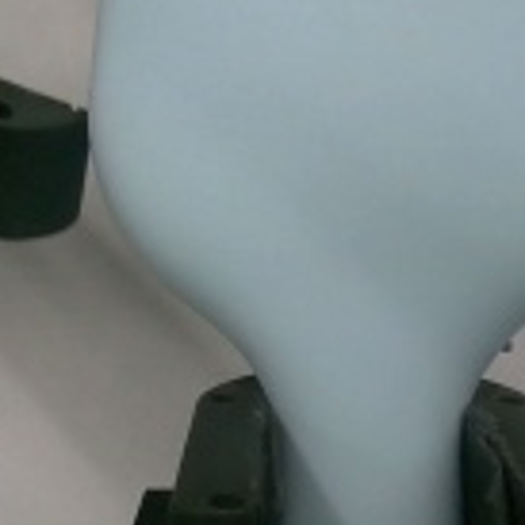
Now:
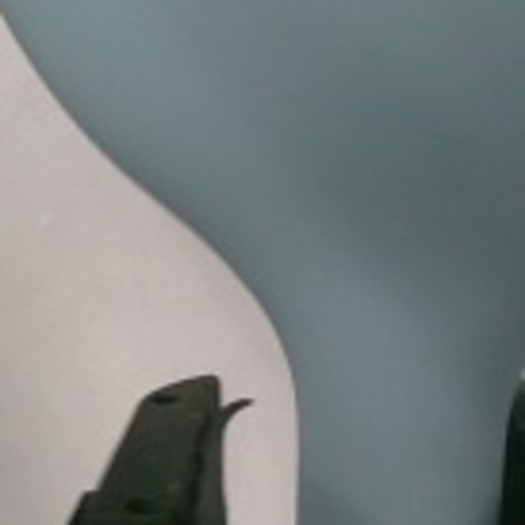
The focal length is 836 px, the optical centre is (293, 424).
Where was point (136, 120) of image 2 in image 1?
moved
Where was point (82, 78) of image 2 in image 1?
moved
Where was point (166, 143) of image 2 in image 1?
moved
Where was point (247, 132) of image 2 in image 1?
moved
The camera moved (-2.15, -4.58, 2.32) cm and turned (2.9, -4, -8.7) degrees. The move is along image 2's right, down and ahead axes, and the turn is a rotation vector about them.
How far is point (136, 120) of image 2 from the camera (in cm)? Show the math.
Same point in image 1: it moved, so can't triangulate
Depth by eye ≈ 6.9 cm
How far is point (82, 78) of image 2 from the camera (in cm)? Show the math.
Same point in image 1: it moved, so can't triangulate
Depth by eye ≈ 6.7 cm
